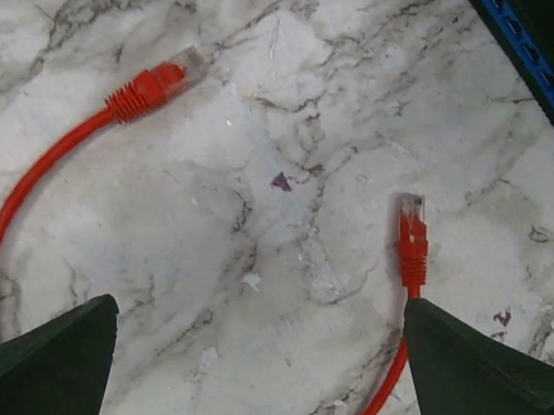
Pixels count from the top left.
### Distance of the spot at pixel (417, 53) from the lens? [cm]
23.3 centimetres

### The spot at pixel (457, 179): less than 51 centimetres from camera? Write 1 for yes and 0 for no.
1

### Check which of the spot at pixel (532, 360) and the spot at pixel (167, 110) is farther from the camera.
the spot at pixel (167, 110)

